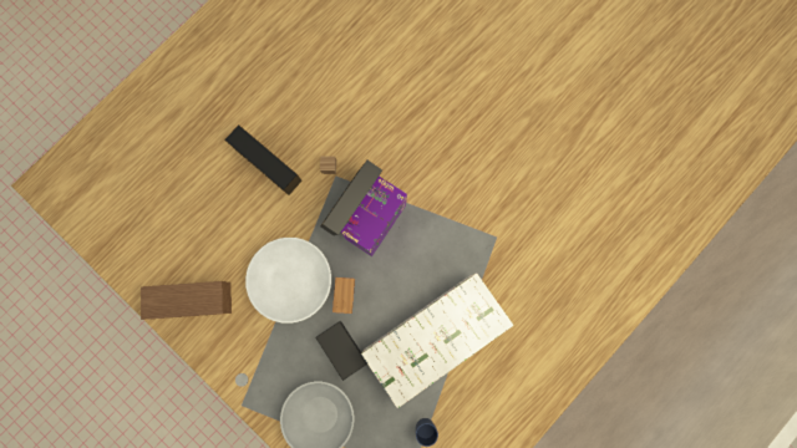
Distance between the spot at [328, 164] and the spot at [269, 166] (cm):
10.2
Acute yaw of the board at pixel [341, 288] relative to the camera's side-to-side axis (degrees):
86
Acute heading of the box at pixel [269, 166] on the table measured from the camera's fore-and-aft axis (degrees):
53
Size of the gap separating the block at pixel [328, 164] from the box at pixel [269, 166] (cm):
3.7
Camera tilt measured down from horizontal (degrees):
82
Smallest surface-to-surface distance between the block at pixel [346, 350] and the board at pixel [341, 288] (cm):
1.3
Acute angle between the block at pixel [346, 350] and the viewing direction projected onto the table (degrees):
37
